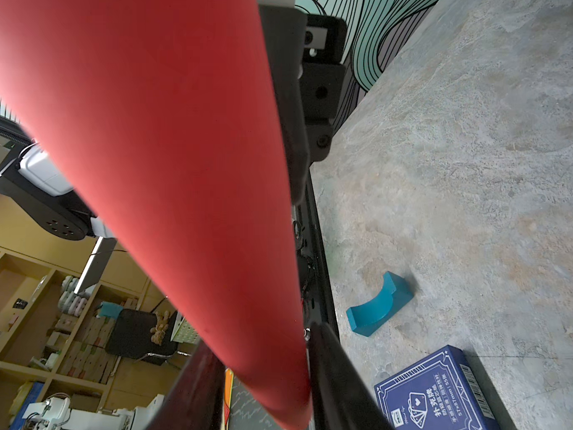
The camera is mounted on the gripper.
[INFO] left or right from the fingertips to the barcode @ (467, 370): Right
[INFO] forward gap from the gripper tips along the tool axis to the barcode @ (467, 370): 8 cm
